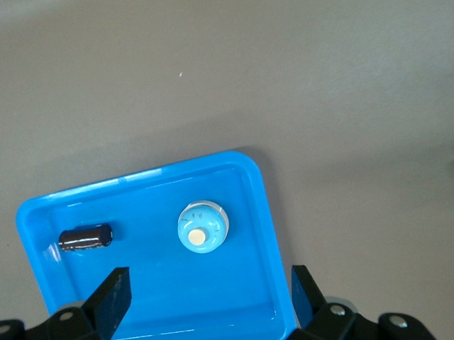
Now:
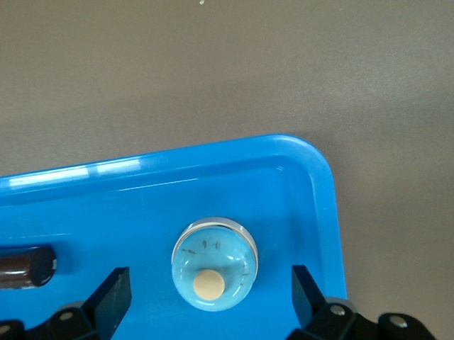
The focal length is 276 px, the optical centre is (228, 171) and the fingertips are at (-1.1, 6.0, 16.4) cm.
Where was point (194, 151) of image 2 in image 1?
[183, 165]
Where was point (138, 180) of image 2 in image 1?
[155, 182]
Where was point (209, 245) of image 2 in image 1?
[196, 216]
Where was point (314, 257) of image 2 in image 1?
[257, 221]
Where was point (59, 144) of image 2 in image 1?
[106, 164]
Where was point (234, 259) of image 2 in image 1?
[210, 222]
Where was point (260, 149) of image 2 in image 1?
[221, 160]
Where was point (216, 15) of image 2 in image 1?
[189, 82]
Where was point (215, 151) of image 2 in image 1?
[194, 164]
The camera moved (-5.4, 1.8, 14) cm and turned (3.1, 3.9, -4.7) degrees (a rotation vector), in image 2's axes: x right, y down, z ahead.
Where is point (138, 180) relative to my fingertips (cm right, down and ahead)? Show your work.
In image 1: (155, 182)
Lens distortion: small, but the shift is too small to rely on once the turn is undone
Depth by eye ≈ 20.4 cm
Right of the camera = (x − centre x) × depth / focal length = (138 − 228) × 20.4 / 276 = -6.7 cm
Down from the camera = (y − centre y) × depth / focal length = (180 − 171) × 20.4 / 276 = 0.7 cm
From the fingertips = (right, down, depth) − fingertips = (-6.7, 0.7, 20.4) − (-1.1, 6.0, 16.4) = (-5.6, -5.3, 4.0) cm
Between the fingers? no
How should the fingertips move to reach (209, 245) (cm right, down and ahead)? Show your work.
In image 1: (196, 216)
Lens distortion: small
Without the rotation = (196, 216) rotated by (-3.1, -3.9, 4.7) degrees = (172, 228)
Shift in x = 172 − 209 = -37 px
Pixels from centre = 172 − 228 = -56 px
Depth = (focal length × move right − pixels from centre × move ahead) / shift = (276 × (-5.4) − (-56) × 14) / (-37) = (-1490.4 − (-784)) / (-37) = -706.4 / (-37) = 19.1 cm
Right of the camera = (x − centre x) × depth / focal length = (209 − 228) × 19.1 / 276 = -1.3 cm
Down from the camera = (y − centre y) × depth / focal length = (245 − 171) × 19.1 / 276 = 5.1 cm
From the fingertips = (right, down, depth) − fingertips = (-1.3, 5.1, 19.1) − (-1.1, 6.0, 16.4) = (-0.2, -0.9, 2.7) cm
Between the fingers? no
